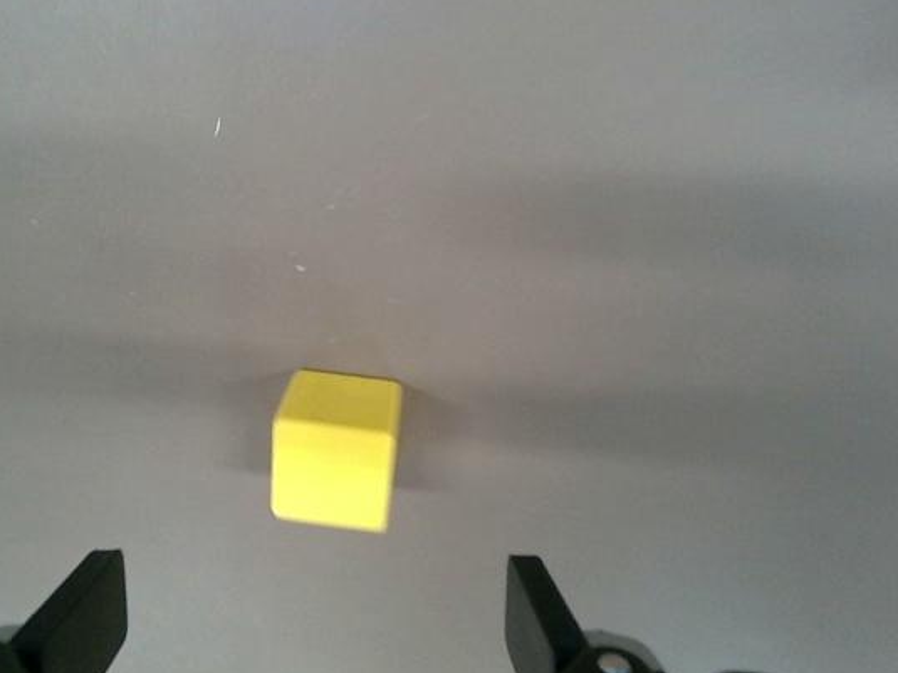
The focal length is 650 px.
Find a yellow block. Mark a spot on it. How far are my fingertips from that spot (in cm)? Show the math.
Where the fingertips would meet: pixel (322, 571), depth ≈ 16.4 cm
Yellow block: pixel (336, 420), depth ≈ 26.2 cm
Forward = object depth - fingertip depth = 26.2 - 16.4 = 9.8 cm
Right of the fingertips ≈ -0.1 cm
Down from the fingertips ≈ -2.5 cm
Straight-line distance = √(forward² + right² + down²) = √(9.8² + (-0.1)² + (-2.5)²) = 10.1 cm
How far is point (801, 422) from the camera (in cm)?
28.8
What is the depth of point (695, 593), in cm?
33.1
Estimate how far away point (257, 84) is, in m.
0.256
